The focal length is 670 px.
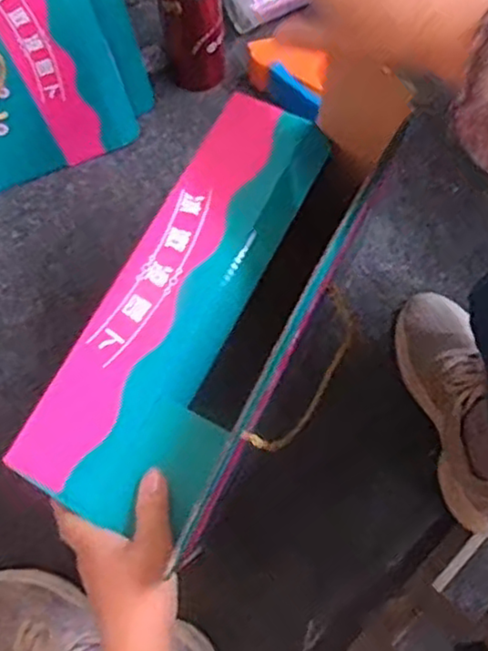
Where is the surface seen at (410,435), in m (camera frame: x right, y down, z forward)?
(0.189, 0.125, 0.753)

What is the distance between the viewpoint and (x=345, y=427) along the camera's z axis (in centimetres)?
75.7

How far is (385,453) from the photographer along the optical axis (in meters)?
0.754

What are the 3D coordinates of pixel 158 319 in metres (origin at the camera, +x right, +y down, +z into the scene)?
(-0.061, -0.005, 0.484)

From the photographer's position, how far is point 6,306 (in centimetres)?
78.0

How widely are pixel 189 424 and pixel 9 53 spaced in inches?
17.65

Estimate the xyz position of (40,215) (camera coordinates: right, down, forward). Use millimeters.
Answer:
(-242, -132, 802)

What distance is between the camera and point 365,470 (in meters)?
0.753

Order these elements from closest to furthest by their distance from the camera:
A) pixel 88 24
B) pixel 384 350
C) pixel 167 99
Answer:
1. pixel 88 24
2. pixel 384 350
3. pixel 167 99

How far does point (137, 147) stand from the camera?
82.7 cm

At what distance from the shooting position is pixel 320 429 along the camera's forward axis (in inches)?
29.78

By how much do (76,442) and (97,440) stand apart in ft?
0.048

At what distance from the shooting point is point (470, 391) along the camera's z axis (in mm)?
637

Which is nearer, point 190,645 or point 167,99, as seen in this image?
point 190,645

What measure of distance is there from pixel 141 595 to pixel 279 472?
373 millimetres

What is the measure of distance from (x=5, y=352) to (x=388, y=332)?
1.418ft

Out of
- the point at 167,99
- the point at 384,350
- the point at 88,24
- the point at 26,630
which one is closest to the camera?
the point at 26,630

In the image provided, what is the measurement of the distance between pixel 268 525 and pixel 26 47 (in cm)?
55.8

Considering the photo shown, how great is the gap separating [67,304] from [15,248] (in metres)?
0.097

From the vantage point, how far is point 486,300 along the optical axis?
610mm

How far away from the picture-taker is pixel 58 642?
1.922 ft

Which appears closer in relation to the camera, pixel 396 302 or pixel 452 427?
pixel 452 427
